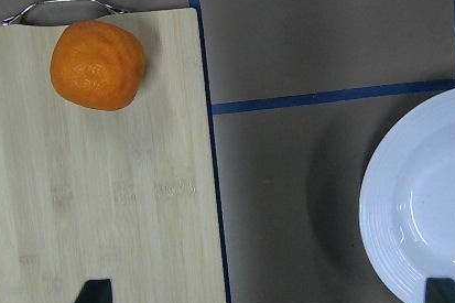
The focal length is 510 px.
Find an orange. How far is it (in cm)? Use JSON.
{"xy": [97, 63], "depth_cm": 39.1}
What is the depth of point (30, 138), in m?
0.465
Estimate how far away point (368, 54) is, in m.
0.472
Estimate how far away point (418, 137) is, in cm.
45.0
